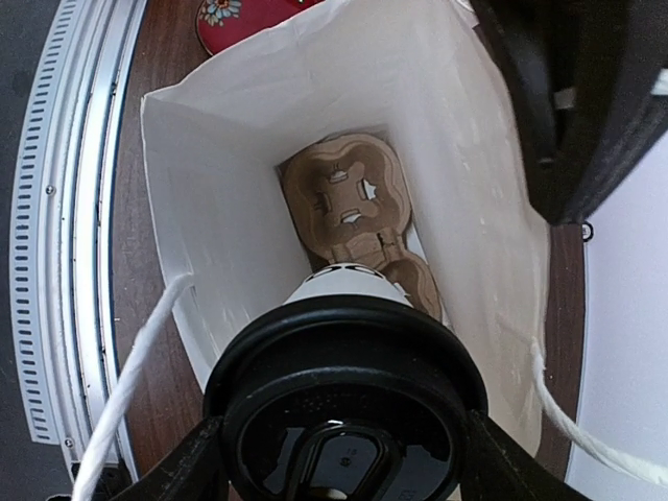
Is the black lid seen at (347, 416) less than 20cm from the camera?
Yep

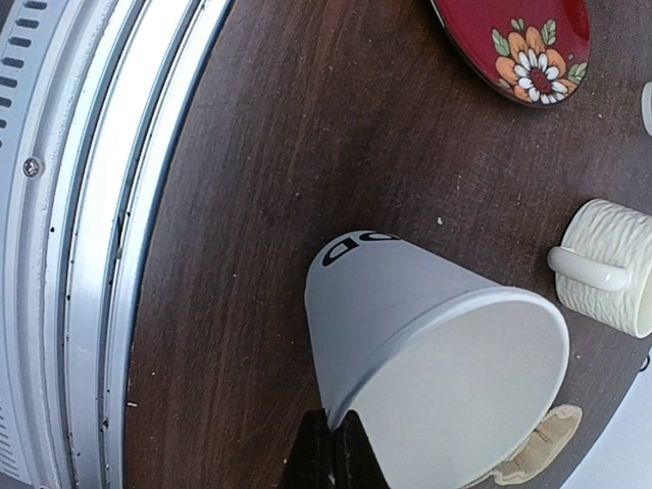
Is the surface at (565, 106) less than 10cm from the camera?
Nope

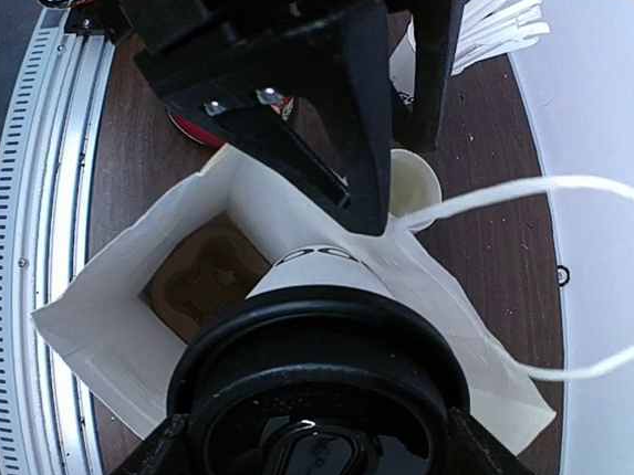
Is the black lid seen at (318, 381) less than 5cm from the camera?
Nope

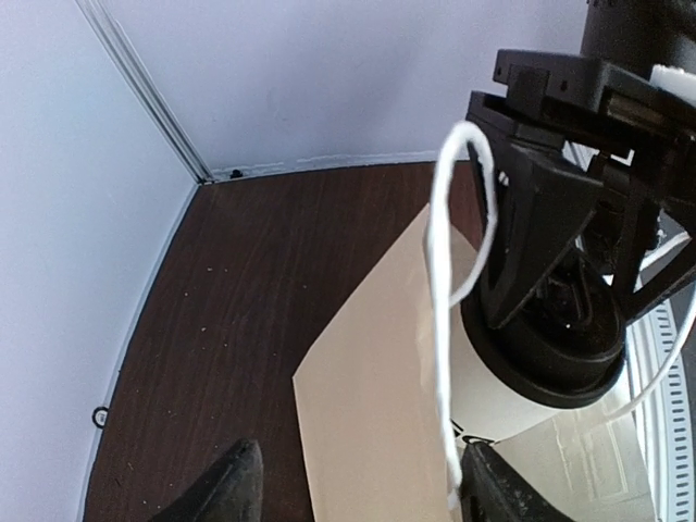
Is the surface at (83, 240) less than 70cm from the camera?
Yep

